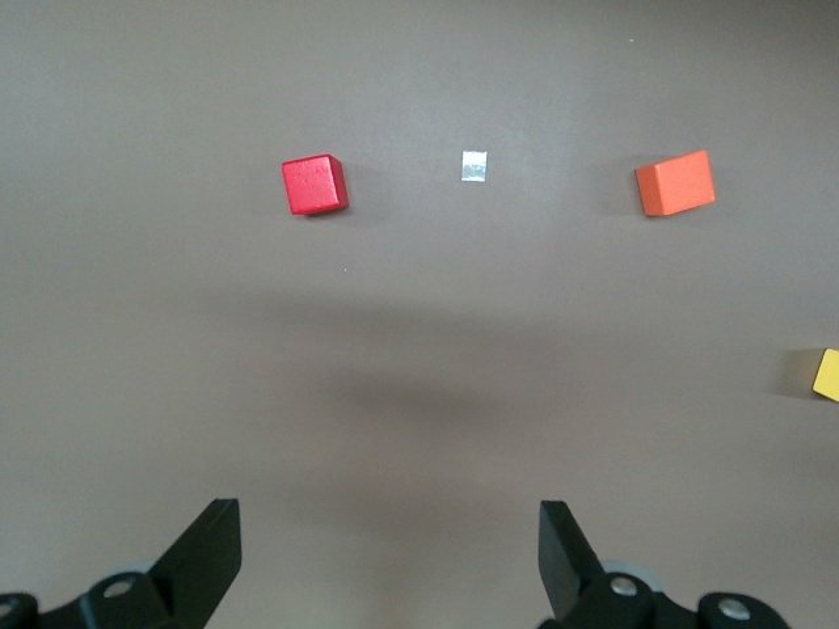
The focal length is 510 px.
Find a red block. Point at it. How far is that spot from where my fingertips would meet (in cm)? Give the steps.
Where the fingertips would meet: at (391, 512), depth ≈ 16.4 cm
Red block: at (316, 184), depth ≈ 48.9 cm
Ahead = object depth - fingertip depth = 48.9 - 16.4 = 32.5 cm
Right of the fingertips ≈ -9.3 cm
Down from the fingertips ≈ -19.3 cm
Total distance = √(ahead² + right² + down²) = √(32.5² + (-9.3)² + (-19.3)²) = 38.9 cm
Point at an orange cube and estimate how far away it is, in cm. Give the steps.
Location: (675, 181)
Edges: (668, 158), (683, 211)
Apparent span = √((683 - 668)² + (211 - 158)²) = 55 px
True span ≈ 5.2 cm
Distance = focal length × true span / apparent span = 510 × 5.2 / 55 = 48.2 cm
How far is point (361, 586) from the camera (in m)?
0.630
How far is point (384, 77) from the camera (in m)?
0.506
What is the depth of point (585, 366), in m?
0.562
